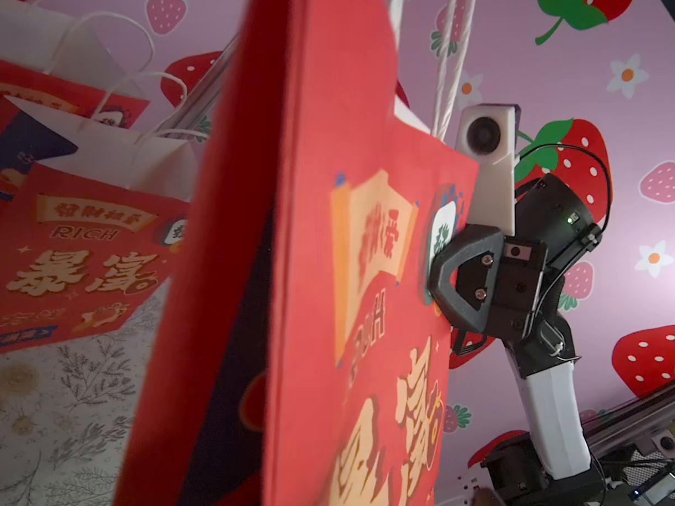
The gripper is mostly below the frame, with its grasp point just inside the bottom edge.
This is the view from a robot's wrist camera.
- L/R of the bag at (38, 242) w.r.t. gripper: Left
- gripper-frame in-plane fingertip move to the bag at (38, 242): 0.319 m left, then 0.029 m down
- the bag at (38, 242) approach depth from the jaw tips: 0.258 m
